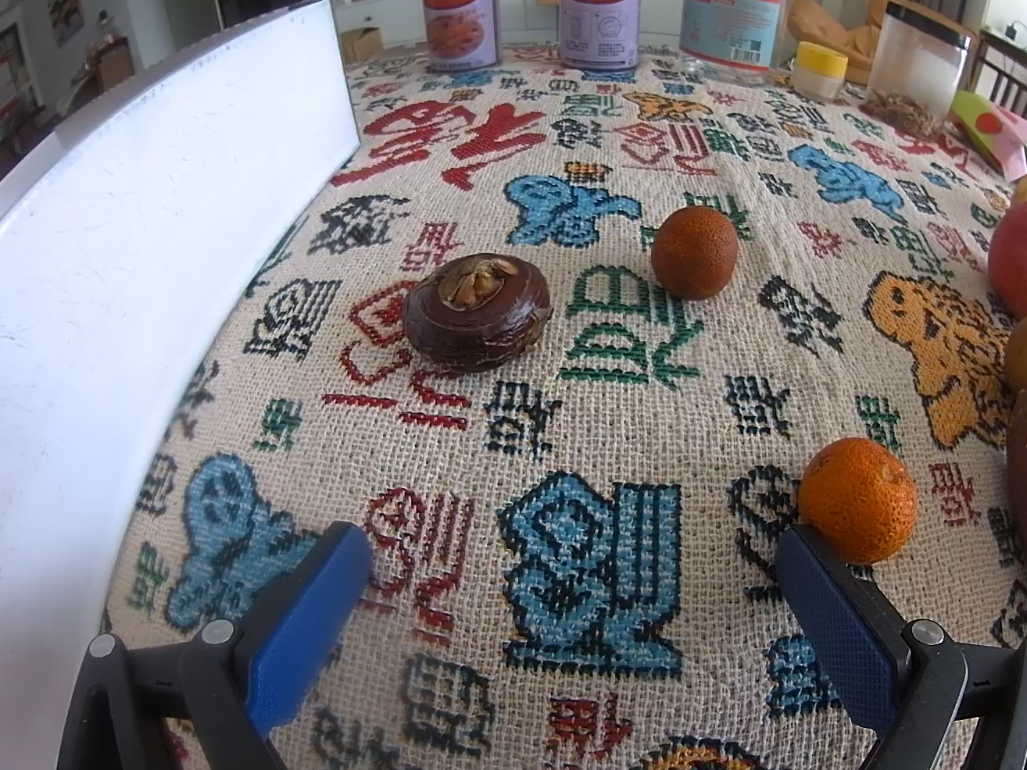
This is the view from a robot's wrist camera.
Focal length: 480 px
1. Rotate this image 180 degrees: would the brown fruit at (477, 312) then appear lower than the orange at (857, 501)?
yes
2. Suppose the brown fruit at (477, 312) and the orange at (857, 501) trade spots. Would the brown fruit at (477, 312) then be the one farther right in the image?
yes
